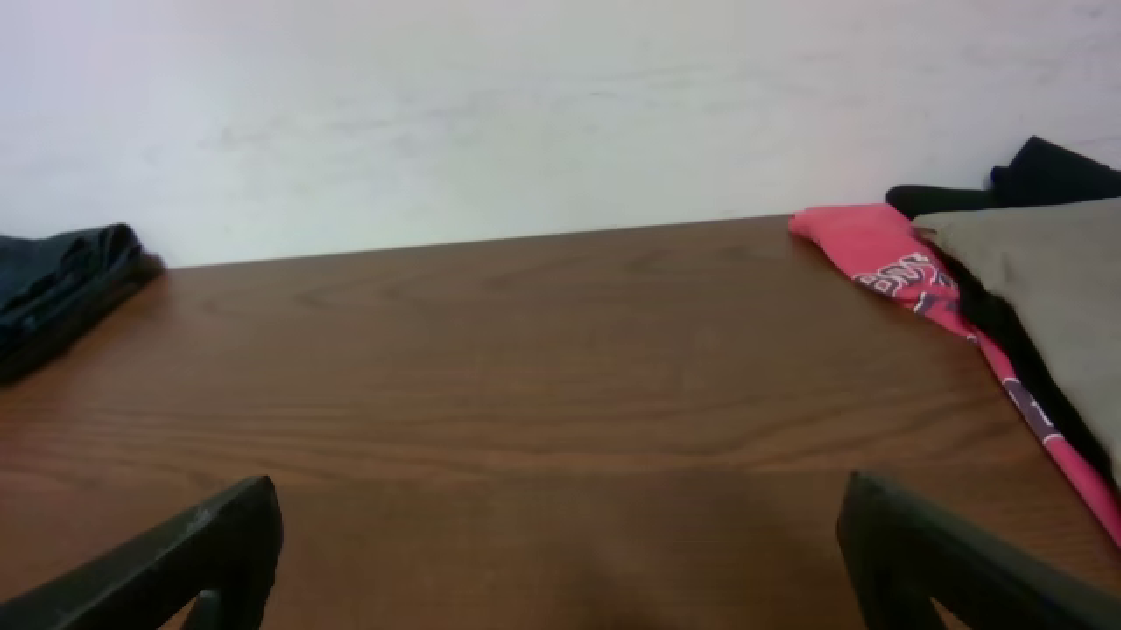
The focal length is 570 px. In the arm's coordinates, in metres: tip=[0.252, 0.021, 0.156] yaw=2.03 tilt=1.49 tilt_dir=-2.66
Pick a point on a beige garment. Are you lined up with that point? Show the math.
Beige garment: pixel (1041, 252)
Spot straight below the gripper: below the picture
Gap right in the picture ≈ 0.314 m
Gap up in the picture ≈ 0.294 m
Picture right, in the arm's axes = (cos(yaw), sin(yaw)) = (cos(2.03), sin(2.03)) = (-0.443, 0.896)
Picture up, in the arm's axes = (-sin(yaw), cos(yaw)) = (-0.896, -0.443)
Move = gap right × picture right + gap up × picture up = 0.314 × (-0.443, 0.896) + 0.294 × (-0.896, -0.443) = (-0.403, 0.151) m
Target = tip + move = (0.252, 0.021) + (-0.403, 0.151) = (-0.151, 0.172) m
Length of the move = √((-0.403)² + 0.151²) = 0.430 m
Lined up (within 0.02 m)? 0.430 ≥ 0.02, so no
